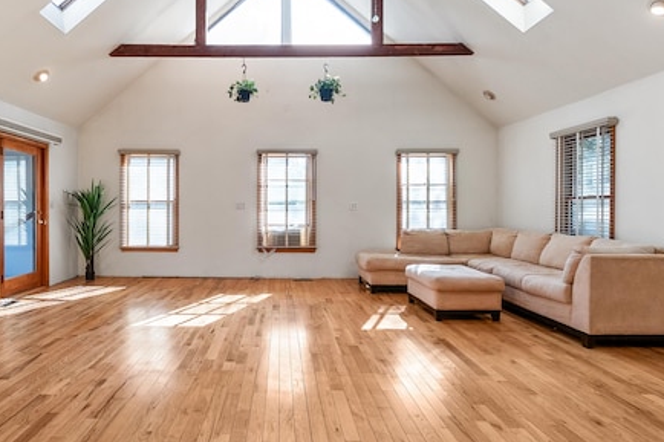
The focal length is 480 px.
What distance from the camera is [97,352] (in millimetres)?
3615

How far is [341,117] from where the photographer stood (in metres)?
7.77

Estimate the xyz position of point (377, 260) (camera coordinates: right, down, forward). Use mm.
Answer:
(585, 533, 6626)

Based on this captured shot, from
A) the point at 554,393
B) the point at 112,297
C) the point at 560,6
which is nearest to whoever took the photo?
the point at 554,393

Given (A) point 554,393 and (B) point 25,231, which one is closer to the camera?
(A) point 554,393

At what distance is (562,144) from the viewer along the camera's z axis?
21.1ft

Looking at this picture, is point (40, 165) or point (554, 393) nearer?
point (554, 393)

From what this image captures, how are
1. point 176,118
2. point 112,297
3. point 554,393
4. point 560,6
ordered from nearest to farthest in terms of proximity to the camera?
point 554,393
point 560,6
point 112,297
point 176,118

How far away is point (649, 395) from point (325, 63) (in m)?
6.07

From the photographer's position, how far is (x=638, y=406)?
3004 mm

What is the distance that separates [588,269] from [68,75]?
625 cm

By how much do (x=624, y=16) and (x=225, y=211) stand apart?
18.2ft

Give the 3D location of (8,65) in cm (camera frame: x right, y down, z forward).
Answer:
(-355, -171, 489)

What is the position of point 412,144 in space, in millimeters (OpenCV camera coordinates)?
(1263, -1241, 7886)

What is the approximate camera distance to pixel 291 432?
246cm

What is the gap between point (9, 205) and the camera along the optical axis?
5760mm

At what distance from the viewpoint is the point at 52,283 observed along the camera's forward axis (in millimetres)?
6654

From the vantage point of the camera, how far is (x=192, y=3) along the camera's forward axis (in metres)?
6.41

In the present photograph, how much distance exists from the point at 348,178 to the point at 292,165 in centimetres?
91

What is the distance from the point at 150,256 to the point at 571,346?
5898mm

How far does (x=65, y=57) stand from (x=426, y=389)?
5.45m

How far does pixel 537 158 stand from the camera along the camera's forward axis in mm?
7015
